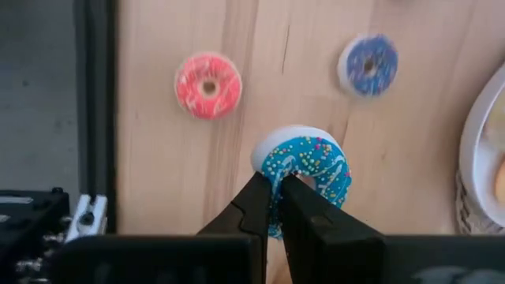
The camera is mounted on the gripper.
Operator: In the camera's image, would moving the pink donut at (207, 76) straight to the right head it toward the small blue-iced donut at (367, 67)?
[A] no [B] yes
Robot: [B] yes
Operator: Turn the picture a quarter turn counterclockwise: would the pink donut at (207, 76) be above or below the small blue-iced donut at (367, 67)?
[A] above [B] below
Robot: [B] below
